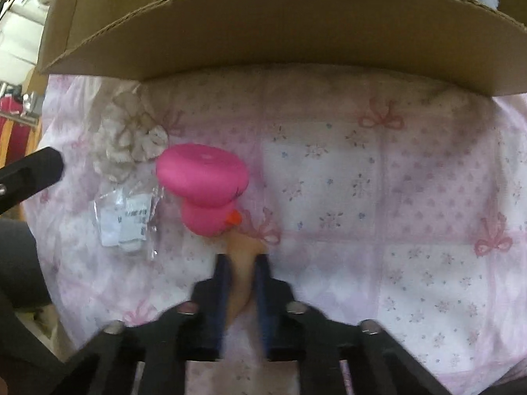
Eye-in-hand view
(1) Planning a pinch grasp: is the pink rubber duck narrower than the 0.5 in finger gap? Answer in JSON.
Solution: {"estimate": false}
(2) The pink rubber duck, length end to end, in inches? Answer in JSON.
Solution: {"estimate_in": 1.9}
(3) For this image, determine the depth of the pink rubber duck. In inches, please. Answer in JSON.
Solution: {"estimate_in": 3.9}
(4) What's the depth to the cardboard box at pixel (184, 18), in inches? Answer in JSON.
Solution: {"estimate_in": 2.6}
